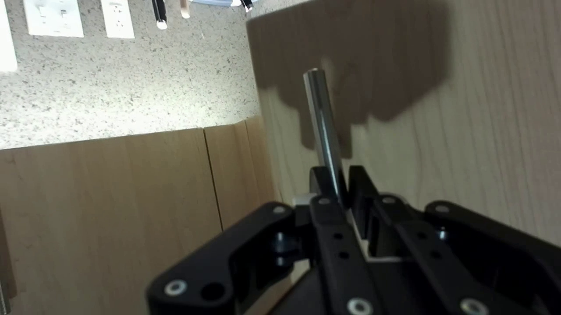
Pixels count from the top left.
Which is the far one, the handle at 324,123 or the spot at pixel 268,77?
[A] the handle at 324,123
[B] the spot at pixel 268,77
B
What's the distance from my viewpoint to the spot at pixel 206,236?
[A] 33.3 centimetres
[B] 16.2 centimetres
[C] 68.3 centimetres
C
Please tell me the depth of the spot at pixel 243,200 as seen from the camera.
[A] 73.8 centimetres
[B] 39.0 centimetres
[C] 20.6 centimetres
A
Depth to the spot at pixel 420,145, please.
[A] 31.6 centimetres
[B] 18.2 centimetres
B
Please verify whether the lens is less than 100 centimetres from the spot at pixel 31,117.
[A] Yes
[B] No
A
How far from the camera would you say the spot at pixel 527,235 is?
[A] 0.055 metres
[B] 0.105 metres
B
